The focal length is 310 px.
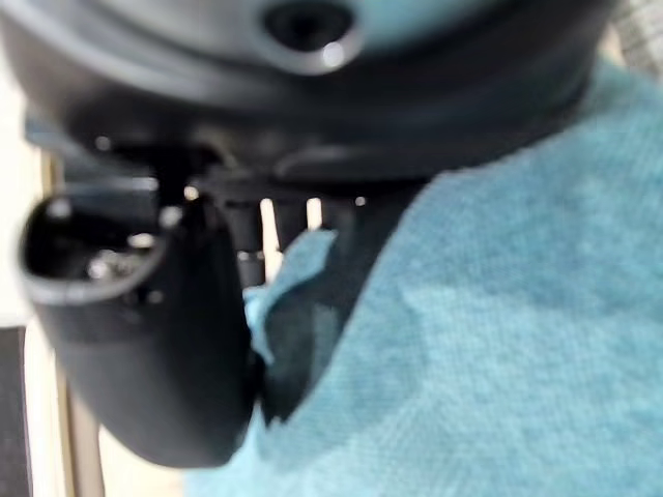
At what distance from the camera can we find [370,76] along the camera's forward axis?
0.044m

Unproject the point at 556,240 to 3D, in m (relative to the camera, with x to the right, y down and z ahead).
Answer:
(0.043, -0.003, 0.060)

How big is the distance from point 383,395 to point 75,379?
0.068m

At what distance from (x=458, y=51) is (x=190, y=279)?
6.4 centimetres

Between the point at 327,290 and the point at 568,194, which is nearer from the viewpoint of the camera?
the point at 568,194

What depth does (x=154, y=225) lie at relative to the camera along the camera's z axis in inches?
2.52

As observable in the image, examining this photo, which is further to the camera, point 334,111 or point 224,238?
point 224,238

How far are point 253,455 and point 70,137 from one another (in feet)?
0.290

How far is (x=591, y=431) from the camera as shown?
0.178ft

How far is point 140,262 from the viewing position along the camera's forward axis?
63mm

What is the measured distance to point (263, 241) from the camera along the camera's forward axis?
0.153 m

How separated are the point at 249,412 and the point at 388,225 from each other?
0.068 meters

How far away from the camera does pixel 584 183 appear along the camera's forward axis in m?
0.059

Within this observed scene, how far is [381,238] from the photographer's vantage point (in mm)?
75

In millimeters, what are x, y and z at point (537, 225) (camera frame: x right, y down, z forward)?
(41, -7, 62)

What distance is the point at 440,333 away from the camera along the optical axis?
0.066 metres

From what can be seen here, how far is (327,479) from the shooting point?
77 millimetres

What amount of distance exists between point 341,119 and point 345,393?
0.060m

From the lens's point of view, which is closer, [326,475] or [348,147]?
[348,147]

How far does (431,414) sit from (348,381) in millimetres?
19

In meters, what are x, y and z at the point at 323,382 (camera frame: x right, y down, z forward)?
(-0.002, 0.031, 0.078)
